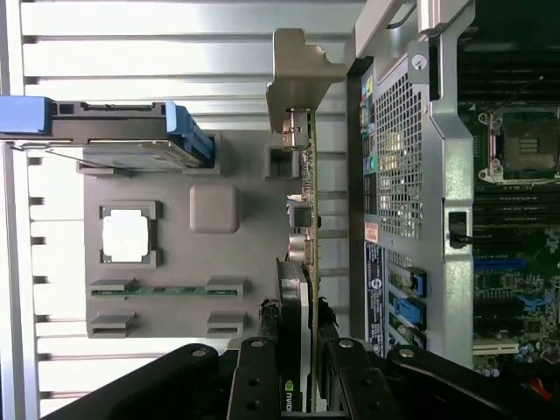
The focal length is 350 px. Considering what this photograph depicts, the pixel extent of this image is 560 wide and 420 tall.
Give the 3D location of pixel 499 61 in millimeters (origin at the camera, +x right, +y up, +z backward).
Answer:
(214, 148, -332)

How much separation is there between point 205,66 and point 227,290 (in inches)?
8.79

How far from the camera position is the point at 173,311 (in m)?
0.343

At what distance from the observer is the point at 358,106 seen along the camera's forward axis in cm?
32.9

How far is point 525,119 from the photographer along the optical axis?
1.100ft

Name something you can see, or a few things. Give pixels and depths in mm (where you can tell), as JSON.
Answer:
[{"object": "computer case", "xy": [402, 157], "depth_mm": 240}, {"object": "black cooler block", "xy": [293, 293], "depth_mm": 135}, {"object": "grey plastic holder", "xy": [175, 254], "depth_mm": 343}, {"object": "pale metal end bracket", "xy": [296, 74]}]

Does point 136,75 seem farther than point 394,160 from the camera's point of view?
Yes

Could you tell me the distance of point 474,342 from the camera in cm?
33.5

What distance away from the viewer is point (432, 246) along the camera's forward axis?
0.650 feet

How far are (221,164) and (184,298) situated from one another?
140 millimetres

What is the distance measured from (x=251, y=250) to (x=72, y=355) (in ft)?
0.707

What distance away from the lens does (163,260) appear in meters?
0.342

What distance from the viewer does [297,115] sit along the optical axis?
139 mm

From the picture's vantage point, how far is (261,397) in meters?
0.077

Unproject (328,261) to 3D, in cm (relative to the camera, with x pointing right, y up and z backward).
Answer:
(5.1, -4.9, -35.6)

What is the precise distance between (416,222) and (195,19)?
0.292 meters

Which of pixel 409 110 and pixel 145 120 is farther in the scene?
pixel 409 110

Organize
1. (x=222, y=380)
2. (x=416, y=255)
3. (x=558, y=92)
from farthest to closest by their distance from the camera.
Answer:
(x=558, y=92), (x=416, y=255), (x=222, y=380)
